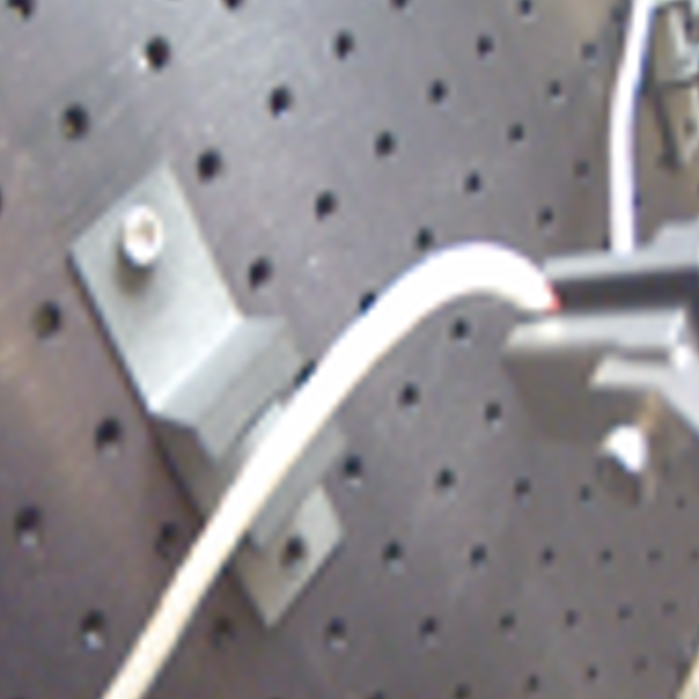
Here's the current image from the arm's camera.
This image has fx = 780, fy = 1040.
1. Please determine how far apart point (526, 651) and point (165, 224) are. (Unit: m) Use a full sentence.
The distance from point (526, 651) to point (165, 224) is 0.165 m.
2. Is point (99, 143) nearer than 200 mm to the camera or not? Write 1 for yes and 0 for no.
1
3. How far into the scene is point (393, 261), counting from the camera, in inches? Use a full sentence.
Along the camera's viewing axis, point (393, 261) is 8.6 in out.
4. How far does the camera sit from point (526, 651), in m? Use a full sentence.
Point (526, 651) sits 0.256 m from the camera.
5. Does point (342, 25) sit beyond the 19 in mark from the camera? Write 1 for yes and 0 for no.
0
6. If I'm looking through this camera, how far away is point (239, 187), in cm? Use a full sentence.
From where the picture was taken, point (239, 187) is about 19.1 cm away.
